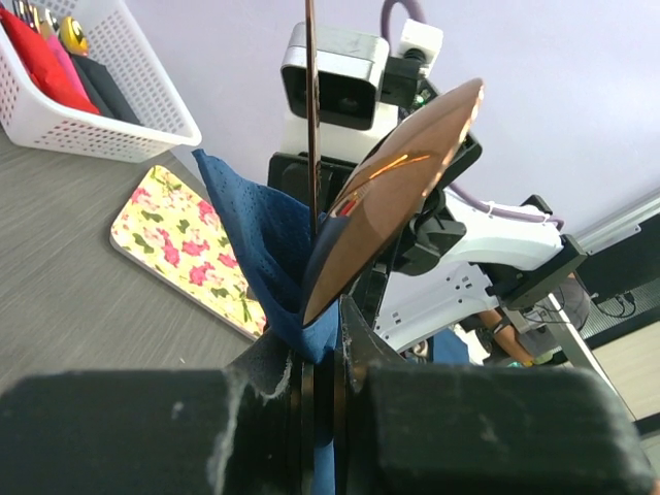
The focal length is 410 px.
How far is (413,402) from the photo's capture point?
0.106 ft

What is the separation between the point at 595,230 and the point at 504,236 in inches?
21.02

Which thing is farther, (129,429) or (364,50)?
(364,50)

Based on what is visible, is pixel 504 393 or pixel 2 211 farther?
pixel 2 211

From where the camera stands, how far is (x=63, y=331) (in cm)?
40.2

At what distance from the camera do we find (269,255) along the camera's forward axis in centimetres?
10.3

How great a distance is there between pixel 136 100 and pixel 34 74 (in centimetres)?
15.1

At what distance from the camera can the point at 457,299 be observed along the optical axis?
1.729 ft

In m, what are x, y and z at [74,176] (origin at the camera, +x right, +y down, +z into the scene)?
(-0.336, -0.096, 0.526)

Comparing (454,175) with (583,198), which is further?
(583,198)

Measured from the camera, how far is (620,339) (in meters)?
3.655

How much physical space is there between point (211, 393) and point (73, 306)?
47.5 cm

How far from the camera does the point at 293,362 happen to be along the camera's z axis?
0.085 metres

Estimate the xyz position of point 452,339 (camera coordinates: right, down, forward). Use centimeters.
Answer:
(33.8, 25.1, 112.6)

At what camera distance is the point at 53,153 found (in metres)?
0.517

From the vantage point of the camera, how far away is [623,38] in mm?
650

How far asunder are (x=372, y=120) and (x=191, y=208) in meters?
0.552
